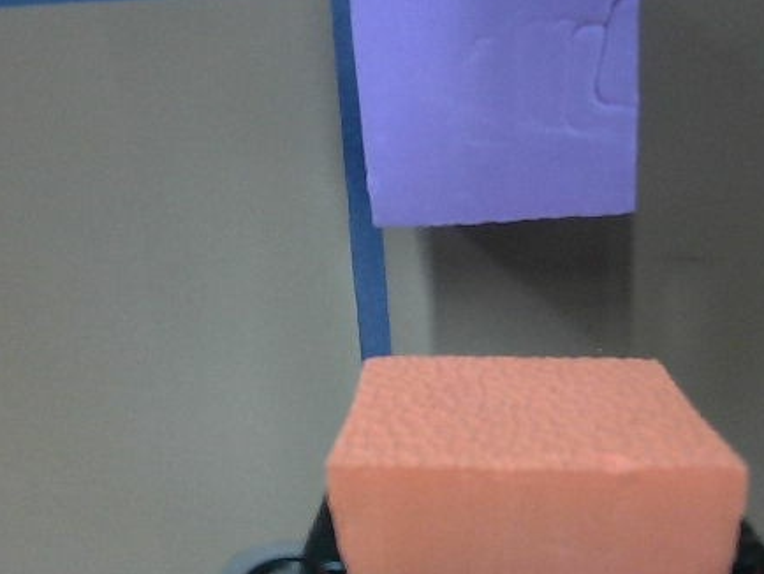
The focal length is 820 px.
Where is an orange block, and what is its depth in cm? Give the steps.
Location: (539, 513)
Endpoints: (338, 537), (734, 537)
Size in pixels = 734 - 338 = 396 px
Actual size ~ 5.6 cm
Distance from the camera = focal length * actual size / size in pixels = 820 * 5.6 / 396 = 11.6 cm
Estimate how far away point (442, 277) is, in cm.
24.8
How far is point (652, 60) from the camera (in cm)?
22.7
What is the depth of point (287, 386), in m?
0.261
